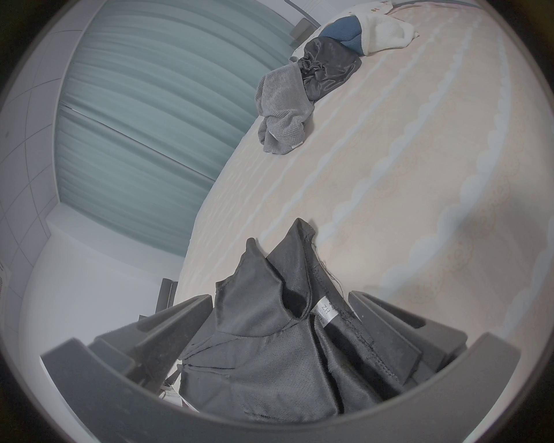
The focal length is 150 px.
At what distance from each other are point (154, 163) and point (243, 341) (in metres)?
1.76

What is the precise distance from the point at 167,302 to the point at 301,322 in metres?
2.42

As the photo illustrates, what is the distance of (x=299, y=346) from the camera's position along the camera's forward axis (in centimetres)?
10.7

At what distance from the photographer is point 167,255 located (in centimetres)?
211.9

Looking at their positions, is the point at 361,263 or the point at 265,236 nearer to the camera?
the point at 361,263

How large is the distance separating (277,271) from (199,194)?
1691 millimetres

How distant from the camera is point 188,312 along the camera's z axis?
0.206 ft

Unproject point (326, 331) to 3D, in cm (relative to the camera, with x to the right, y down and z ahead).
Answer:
(4.0, 8.9, 10.1)

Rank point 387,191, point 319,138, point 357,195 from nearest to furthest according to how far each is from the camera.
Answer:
point 387,191 < point 357,195 < point 319,138

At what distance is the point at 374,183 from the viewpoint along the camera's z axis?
0.12 m

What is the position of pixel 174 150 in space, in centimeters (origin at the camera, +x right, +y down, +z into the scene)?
(-98.4, -68.2, 118.2)

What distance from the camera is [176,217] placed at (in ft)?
5.65

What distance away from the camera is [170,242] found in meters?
2.00

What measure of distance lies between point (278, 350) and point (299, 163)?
0.26 meters

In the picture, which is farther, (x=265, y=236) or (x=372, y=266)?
(x=265, y=236)

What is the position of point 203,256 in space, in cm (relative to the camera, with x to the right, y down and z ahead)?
(-26.9, 13.1, 51.1)

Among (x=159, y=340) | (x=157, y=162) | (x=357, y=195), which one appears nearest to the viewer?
(x=159, y=340)

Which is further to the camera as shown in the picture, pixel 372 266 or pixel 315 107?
pixel 315 107

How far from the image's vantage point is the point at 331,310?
0.355 ft

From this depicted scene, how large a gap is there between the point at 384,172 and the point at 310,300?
0.439ft

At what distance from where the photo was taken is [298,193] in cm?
21.0

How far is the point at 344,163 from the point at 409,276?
0.442 feet

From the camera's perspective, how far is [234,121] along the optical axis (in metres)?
1.15
